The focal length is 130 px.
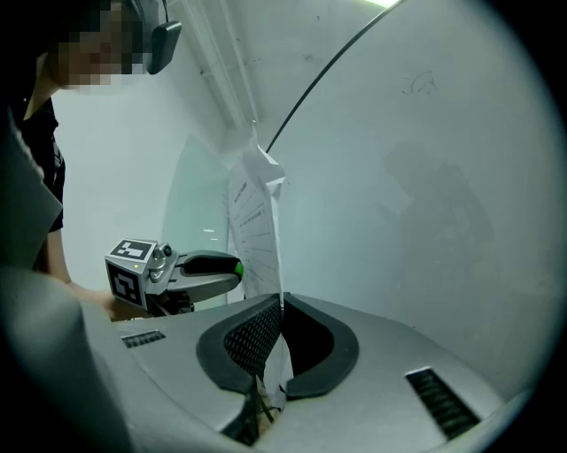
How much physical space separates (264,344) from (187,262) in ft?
0.57

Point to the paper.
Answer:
(258,212)

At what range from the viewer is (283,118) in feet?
6.43

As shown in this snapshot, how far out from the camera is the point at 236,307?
0.08 metres

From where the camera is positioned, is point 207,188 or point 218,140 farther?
point 218,140

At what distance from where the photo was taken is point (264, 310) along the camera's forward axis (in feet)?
0.27

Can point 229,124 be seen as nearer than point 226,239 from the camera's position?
No

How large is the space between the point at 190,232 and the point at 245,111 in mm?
2102

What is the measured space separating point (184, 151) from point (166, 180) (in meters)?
0.37

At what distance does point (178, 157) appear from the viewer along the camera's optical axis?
1.07 m

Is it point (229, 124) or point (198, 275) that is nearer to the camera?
point (198, 275)

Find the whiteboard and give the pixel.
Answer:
(426, 176)

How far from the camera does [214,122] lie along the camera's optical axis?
1.68 metres

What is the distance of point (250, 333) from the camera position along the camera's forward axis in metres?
0.07

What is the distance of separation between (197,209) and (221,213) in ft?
1.27

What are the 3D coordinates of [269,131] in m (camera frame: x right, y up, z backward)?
(-0.236, 1.534, -1.921)

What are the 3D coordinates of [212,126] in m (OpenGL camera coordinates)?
(-1.101, 1.503, -1.631)

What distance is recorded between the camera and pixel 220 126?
6.028ft

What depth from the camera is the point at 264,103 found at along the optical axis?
5.676ft
